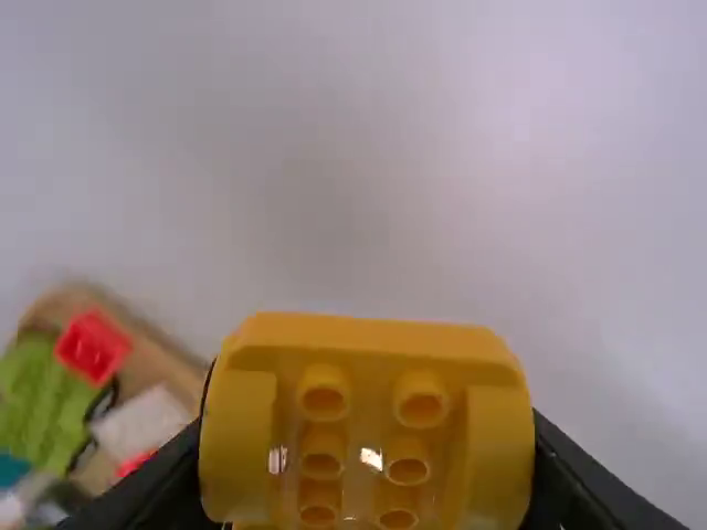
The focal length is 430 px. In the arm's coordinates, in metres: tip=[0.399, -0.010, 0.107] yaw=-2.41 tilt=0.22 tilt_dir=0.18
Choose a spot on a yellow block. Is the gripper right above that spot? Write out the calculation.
Yellow block: at (365, 443)
Spot straight below the gripper: (365, 425)
Offset right in the picture ≈ 0.003 m
Offset up in the picture ≈ 0.011 m (measured parallel to the ground, though from here the point appears below the landing spot)
Picture right, in the arm's axes = (cos(yaw), sin(yaw)) = (cos(-2.41), sin(-2.41)) = (-0.744, -0.668)
Picture up, in the arm's axes = (-sin(yaw), cos(yaw)) = (0.668, -0.744)
Move = offset right × picture right + offset up × picture up = 0.003 × (-0.744, -0.668) + 0.011 × (0.668, -0.744) = (0.005, -0.010) m
Target = tip + move = (0.399, -0.010) + (0.005, -0.010) = (0.404, -0.020) m
Distance to move = √(0.005² + (-0.010)²) = 0.011 m
Lined up (within 0.02 m)? 0.011 < 0.02, so yes
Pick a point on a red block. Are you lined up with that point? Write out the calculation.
Red block: at (94, 346)
Spot straight below the gripper: (365, 425)
Offset right in the picture ≈ -0.175 m
Offset up in the picture ≈ -0.057 m (measured parallel to the ground, though from here the point appears above the landing spot)
Picture right, in the arm's axes = (cos(yaw), sin(yaw)) = (cos(-2.41), sin(-2.41)) = (-0.744, -0.668)
Picture up, in the arm's axes = (-sin(yaw), cos(yaw)) = (0.668, -0.744)
Move = offset right × picture right + offset up × picture up = -0.175 × (-0.744, -0.668) + (-0.057) × (0.668, -0.744) = (0.092, 0.159) m
Target = tip + move = (0.399, -0.010) + (0.092, 0.159) = (0.491, 0.149) m
Distance to move = √(0.092² + 0.159²) = 0.184 m
Lined up (within 0.02 m)? 0.184 ≥ 0.02, so no
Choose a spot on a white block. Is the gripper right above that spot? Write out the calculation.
White block: at (145, 424)
Spot straight below the gripper: (365, 425)
Offset right in the picture ≈ -0.162 m
Offset up in the picture ≈ -0.118 m
Picture right, in the arm's axes = (cos(yaw), sin(yaw)) = (cos(-2.41), sin(-2.41)) = (-0.744, -0.668)
Picture up, in the arm's axes = (-sin(yaw), cos(yaw)) = (0.668, -0.744)
Move = offset right × picture right + offset up × picture up = -0.162 × (-0.744, -0.668) + (-0.118) × (0.668, -0.744) = (0.042, 0.196) m
Target = tip + move = (0.399, -0.010) + (0.042, 0.196) = (0.441, 0.186) m
Distance to move = √(0.042² + 0.196²) = 0.200 m
Lined up (within 0.02 m)? 0.200 ≥ 0.02, so no
